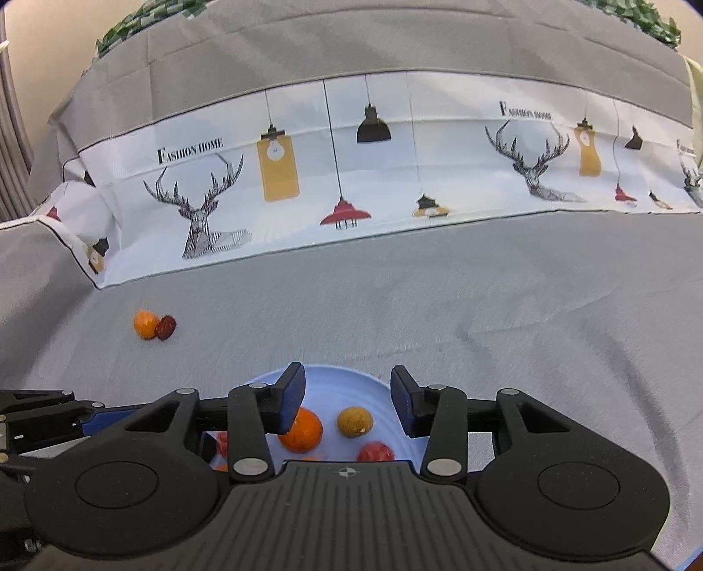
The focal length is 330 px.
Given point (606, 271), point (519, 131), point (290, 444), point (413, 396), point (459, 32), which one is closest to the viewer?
point (413, 396)

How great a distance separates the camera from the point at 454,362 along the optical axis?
0.296 metres

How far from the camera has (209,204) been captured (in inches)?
20.68

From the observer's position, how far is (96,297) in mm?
440

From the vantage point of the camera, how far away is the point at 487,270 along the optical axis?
384 mm

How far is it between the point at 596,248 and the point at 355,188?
40.5 centimetres

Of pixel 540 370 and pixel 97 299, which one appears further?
pixel 97 299

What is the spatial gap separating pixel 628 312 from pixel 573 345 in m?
0.116

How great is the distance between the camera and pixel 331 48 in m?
0.425

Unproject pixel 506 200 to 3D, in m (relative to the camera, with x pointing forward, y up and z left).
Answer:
(0.499, 0.160, -0.269)

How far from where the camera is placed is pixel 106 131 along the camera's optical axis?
0.432m

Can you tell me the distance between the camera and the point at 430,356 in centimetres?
30.5

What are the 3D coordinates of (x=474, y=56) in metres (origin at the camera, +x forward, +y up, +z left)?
(0.426, 0.411, -0.216)

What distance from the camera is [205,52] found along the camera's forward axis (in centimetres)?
41.2

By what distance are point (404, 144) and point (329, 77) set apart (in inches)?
6.67

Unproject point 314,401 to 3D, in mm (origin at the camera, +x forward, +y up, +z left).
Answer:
(276, -94, 30)

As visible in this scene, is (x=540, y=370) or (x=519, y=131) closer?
(x=540, y=370)

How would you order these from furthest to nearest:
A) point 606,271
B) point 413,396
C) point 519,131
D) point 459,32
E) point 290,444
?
point 519,131 → point 459,32 → point 606,271 → point 290,444 → point 413,396

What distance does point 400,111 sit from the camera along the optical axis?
0.477 metres

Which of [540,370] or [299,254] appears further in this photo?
[299,254]

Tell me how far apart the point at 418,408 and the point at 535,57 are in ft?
2.155

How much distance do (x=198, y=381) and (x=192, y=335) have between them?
0.232 ft

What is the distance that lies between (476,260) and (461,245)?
1.46 inches
